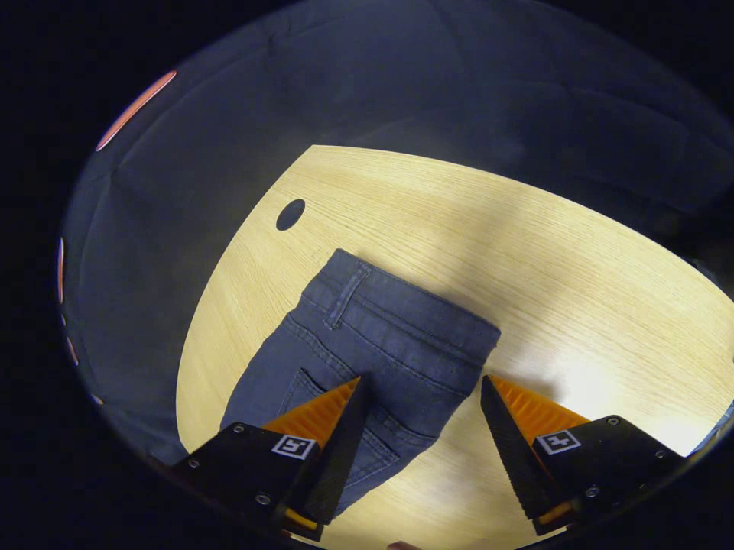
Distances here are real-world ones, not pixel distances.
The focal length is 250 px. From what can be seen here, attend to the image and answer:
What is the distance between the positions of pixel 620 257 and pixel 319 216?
313mm

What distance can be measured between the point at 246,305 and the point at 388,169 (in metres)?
0.266

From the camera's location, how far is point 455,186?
0.691 feet

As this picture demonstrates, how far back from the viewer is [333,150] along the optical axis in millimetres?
347

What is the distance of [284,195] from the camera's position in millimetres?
353

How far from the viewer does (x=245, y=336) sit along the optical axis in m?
0.285

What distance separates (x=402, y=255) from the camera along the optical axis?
0.209 metres

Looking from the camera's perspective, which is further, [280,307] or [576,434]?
[280,307]

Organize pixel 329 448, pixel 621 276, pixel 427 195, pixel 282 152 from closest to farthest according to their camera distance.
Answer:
pixel 329 448, pixel 621 276, pixel 427 195, pixel 282 152

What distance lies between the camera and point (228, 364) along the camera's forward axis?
0.293 metres

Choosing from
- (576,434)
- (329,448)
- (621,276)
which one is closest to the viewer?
(576,434)

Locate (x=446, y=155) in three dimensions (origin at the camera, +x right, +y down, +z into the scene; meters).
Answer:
(0.089, -0.168, 0.255)

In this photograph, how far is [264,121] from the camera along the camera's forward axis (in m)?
0.290

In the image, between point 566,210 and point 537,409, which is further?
point 566,210

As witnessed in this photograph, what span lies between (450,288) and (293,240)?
205 millimetres

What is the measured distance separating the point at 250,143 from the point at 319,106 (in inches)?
5.45

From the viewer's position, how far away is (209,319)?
0.363 m

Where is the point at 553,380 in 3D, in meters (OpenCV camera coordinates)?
(0.120, 0.081, 0.113)

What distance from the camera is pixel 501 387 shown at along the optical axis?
0.355 ft

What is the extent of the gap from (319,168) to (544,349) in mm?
376

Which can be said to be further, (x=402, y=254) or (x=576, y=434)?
(x=402, y=254)

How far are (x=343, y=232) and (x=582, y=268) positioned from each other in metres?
0.226

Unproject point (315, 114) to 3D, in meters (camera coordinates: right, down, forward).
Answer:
(-0.109, -0.315, 0.334)
